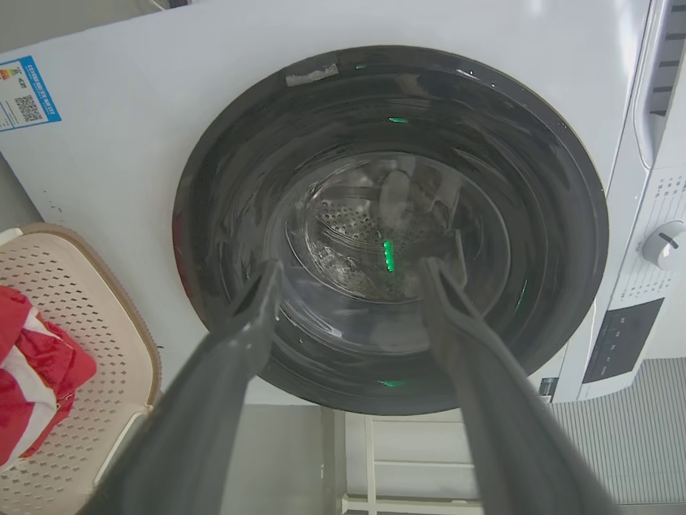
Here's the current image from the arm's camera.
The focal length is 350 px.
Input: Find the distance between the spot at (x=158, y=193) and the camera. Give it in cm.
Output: about 43.6 centimetres
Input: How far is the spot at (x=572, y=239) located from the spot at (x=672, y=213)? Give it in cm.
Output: about 14.7 centimetres
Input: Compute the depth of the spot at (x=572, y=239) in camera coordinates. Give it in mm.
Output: about 367 millimetres
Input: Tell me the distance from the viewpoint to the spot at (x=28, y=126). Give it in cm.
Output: about 41.2 centimetres
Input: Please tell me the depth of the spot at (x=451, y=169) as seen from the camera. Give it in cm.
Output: about 37.1 centimetres
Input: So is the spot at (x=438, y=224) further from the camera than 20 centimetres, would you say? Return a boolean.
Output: true
